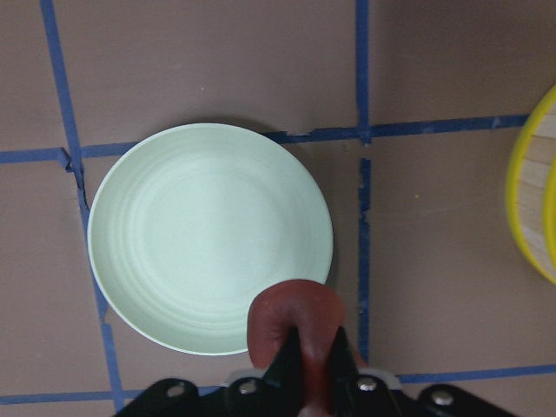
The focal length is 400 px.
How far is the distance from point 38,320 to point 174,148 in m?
0.21

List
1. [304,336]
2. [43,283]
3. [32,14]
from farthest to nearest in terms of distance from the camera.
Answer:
1. [43,283]
2. [32,14]
3. [304,336]

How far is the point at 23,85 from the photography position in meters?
0.32

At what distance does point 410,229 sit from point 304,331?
239 mm

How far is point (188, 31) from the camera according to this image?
31.4cm

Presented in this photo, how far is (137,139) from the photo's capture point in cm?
33.4

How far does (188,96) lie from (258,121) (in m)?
0.06

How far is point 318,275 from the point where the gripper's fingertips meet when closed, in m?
0.20

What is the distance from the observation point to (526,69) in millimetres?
327

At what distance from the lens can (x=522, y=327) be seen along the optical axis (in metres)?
0.39

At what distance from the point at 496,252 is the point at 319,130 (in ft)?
0.65

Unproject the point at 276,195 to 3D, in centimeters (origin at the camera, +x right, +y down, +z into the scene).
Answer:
(-0.4, -1.0, 34.0)

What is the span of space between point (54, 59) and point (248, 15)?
0.16 m

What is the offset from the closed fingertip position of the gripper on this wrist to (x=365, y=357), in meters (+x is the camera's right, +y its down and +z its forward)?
(0.070, 0.088, 0.232)

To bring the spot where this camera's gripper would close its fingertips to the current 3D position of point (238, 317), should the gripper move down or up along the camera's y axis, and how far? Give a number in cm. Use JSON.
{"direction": "down", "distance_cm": 4.1}

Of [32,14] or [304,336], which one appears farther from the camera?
[32,14]

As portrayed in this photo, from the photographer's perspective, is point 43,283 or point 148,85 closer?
point 148,85

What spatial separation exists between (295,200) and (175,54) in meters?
0.15

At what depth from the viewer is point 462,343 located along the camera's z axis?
39.1 cm

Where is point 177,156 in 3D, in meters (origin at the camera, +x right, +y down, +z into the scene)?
(-0.085, -0.042, 0.329)

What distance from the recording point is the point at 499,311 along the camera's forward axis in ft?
1.26

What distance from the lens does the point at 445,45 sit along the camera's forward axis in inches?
12.62

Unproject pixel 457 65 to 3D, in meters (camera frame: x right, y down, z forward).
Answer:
(0.142, -0.115, 0.325)

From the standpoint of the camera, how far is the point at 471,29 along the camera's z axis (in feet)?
1.04

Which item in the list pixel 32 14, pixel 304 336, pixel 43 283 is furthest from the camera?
pixel 43 283

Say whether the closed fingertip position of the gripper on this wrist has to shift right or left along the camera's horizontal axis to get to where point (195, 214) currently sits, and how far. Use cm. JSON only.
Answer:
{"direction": "left", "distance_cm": 8.6}
